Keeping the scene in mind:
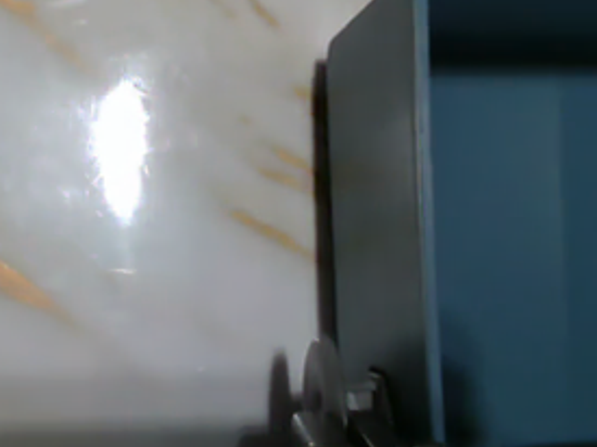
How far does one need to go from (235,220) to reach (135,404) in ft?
0.19

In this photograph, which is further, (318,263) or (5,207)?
(318,263)

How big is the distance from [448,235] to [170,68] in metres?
0.09

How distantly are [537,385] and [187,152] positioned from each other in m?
0.11

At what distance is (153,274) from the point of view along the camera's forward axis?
0.863ft

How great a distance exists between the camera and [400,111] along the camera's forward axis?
0.655 ft

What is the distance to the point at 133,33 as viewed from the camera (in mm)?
266

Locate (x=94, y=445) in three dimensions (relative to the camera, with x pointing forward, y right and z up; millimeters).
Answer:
(256, -54, -59)

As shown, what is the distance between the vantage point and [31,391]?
9.94 inches

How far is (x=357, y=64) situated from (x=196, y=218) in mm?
68

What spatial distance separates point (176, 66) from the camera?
268mm

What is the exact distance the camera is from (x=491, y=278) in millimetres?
262

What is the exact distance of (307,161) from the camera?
27.6 centimetres

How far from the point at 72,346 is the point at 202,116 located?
0.237 ft

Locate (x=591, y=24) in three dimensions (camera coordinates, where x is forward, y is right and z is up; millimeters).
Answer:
(244, 69, 47)

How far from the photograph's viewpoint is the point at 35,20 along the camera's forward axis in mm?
259

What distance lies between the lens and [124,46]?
265mm

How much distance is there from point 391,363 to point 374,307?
14 millimetres

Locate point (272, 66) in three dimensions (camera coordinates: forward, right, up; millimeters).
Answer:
(275, -7, 44)
